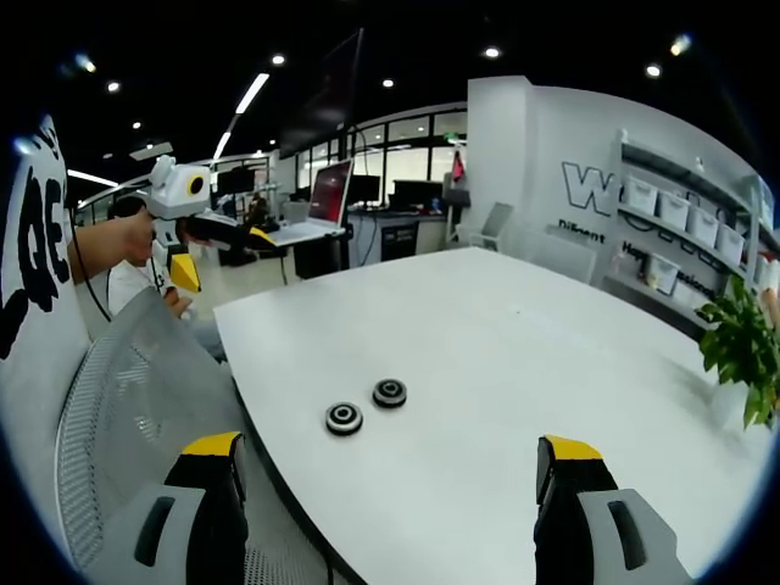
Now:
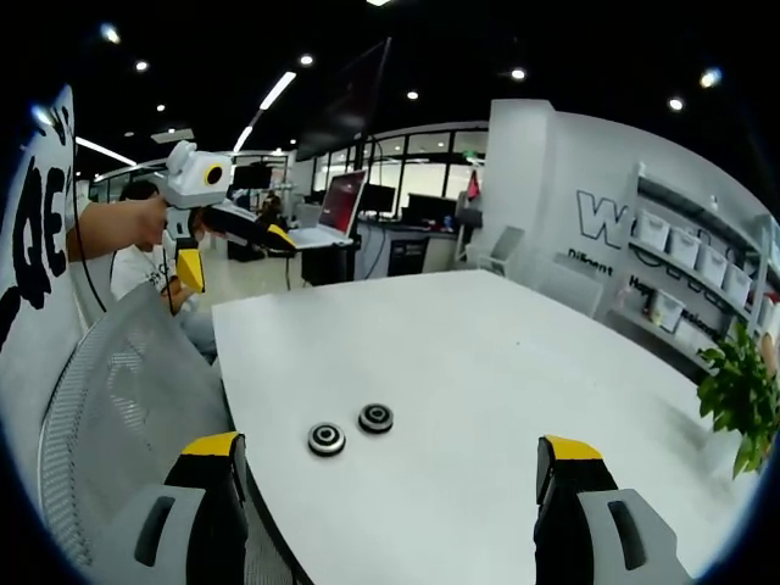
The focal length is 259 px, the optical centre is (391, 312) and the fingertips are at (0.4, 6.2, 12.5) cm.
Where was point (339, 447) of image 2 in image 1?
[357, 424]
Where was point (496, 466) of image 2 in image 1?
[508, 432]
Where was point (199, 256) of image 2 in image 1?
[191, 260]
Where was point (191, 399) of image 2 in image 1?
[206, 399]
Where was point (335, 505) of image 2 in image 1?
[359, 482]
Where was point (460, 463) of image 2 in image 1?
[474, 430]
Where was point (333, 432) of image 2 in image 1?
[349, 410]
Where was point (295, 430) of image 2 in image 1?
[311, 413]
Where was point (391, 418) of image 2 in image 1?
[404, 391]
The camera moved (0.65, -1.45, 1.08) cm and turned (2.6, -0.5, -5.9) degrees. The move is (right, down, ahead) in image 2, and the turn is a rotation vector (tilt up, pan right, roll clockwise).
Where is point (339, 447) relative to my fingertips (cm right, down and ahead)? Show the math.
Match in image 1: (357, 424)
Lens distortion: too large to triangulate
Depth by eye ≈ 25.4 cm
Right of the camera ≈ -5.8 cm
Down from the camera ≈ 14.8 cm
Offset = (right, down, depth) - fingertips = (-5.8, 14.8, 25.4) - (0.4, 6.2, 12.5) = (-6.2, 8.6, 12.9) cm
Between the fingers? no
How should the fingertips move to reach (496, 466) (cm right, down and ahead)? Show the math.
Match in image 1: (508, 432)
Lens distortion: too large to triangulate
Depth by eye ≈ 26.2 cm
Right of the camera ≈ 13.0 cm
Down from the camera ≈ 19.1 cm
Offset = (right, down, depth) - fingertips = (13.0, 19.1, 26.2) - (0.4, 6.2, 12.5) = (12.6, 12.9, 13.7) cm
Between the fingers? no
